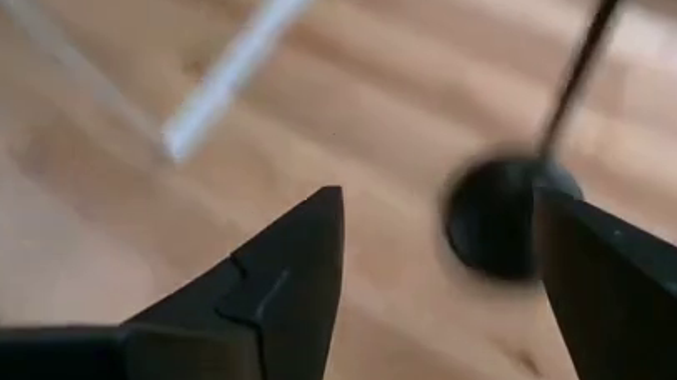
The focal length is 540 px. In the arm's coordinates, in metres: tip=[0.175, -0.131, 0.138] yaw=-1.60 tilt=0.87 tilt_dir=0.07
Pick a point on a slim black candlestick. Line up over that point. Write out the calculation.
Slim black candlestick: pixel (496, 214)
Where the gripper would land: (459, 319)
Offset right in the picture ≈ 0.020 m
Offset up in the picture ≈ 0.049 m
Picture right, in the arm's axes = (cos(yaw), sin(yaw)) = (cos(-1.60), sin(-1.60)) = (-0.029, -1.000)
Picture up, in the arm's axes = (-sin(yaw), cos(yaw)) = (1.000, -0.029)
Move = offset right × picture right + offset up × picture up = 0.020 × (-0.029, -1.000) + 0.049 × (1.000, -0.029) = (0.048, -0.021) m
New position = tip + move = (0.175, -0.131) + (0.048, -0.021) = (0.223, -0.152) m
Distance to move = √(0.048² + (-0.021)²) = 0.052 m
Already lined up (within 0.02 m)? 0.052 ≥ 0.02, so no
